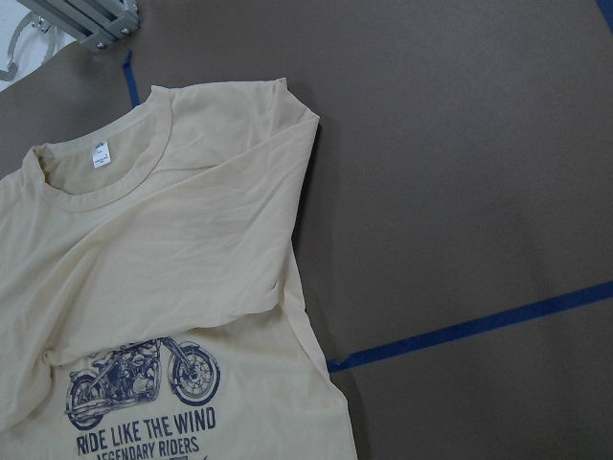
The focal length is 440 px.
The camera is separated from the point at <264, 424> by 34.8 centimetres.
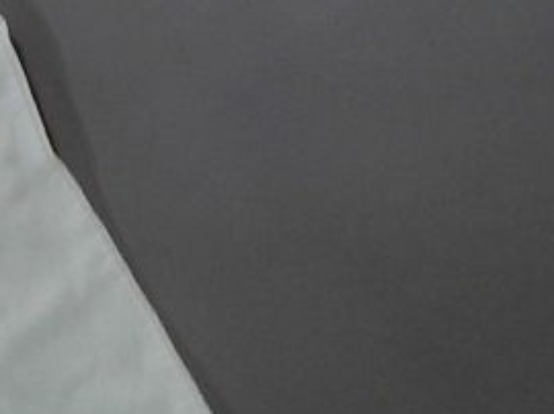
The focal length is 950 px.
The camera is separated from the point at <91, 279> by 27.3 centimetres.
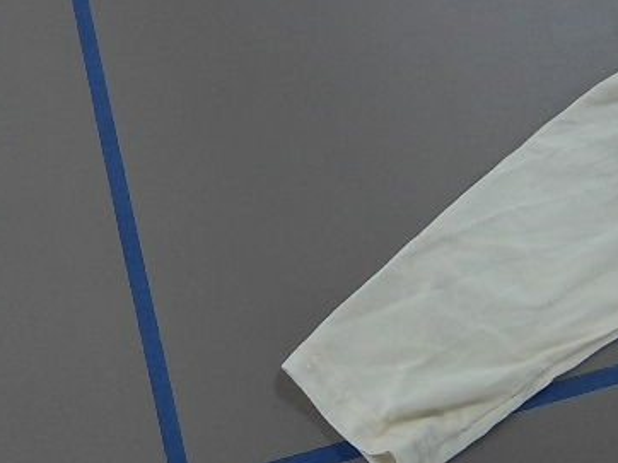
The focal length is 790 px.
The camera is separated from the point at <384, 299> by 43.4 centimetres.
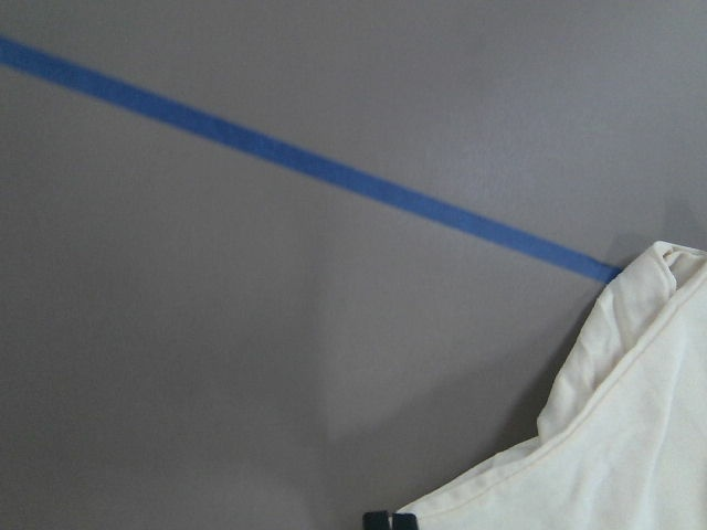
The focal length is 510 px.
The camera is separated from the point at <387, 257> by 21.1 centimetres.
